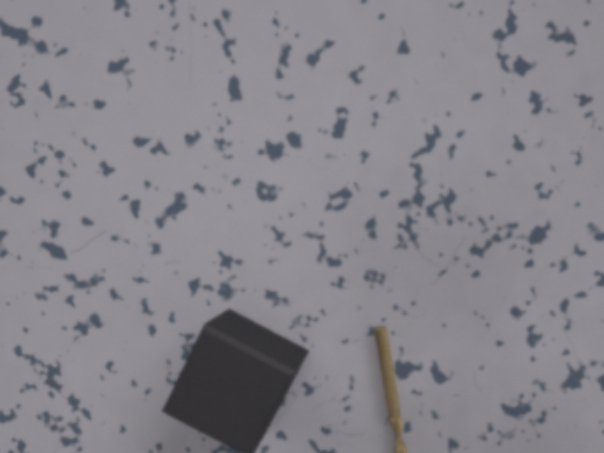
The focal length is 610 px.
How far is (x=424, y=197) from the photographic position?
0.201 m

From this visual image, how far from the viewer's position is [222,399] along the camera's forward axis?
18.0 centimetres

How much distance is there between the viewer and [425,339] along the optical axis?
0.661 ft

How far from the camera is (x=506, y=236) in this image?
197mm

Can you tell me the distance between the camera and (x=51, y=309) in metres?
0.220

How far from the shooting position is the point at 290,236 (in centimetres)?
20.7

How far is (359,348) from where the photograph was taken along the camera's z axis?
20.5 centimetres

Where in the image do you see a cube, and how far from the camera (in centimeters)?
(234,381), 17.9 centimeters
